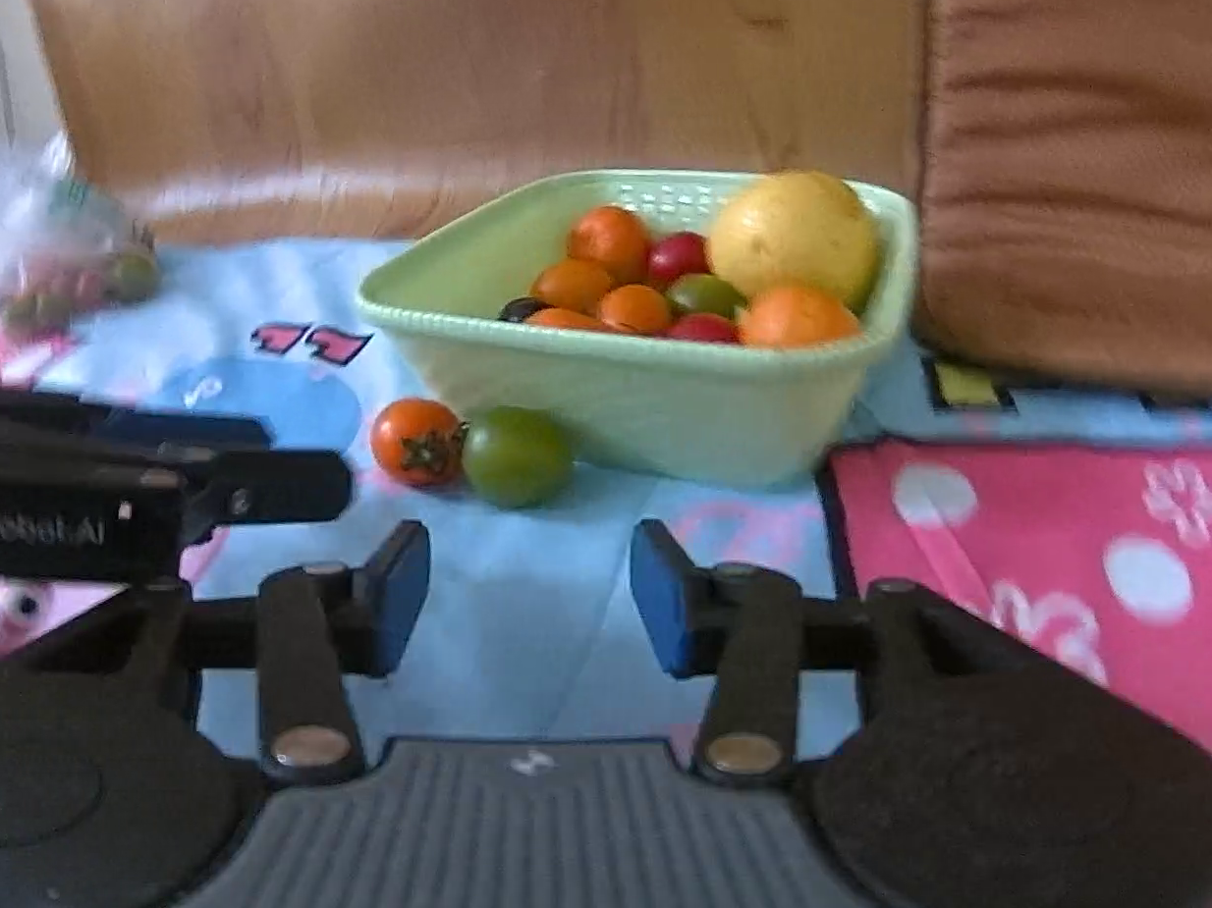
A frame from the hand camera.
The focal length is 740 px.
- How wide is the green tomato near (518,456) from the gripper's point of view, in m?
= 0.032
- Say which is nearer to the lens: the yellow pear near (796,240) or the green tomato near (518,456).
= green tomato
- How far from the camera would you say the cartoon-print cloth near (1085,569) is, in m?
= 0.143
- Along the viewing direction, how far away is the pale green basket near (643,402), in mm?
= 192
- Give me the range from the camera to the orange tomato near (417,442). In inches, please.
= 8.5
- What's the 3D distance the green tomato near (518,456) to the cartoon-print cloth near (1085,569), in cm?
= 16.1
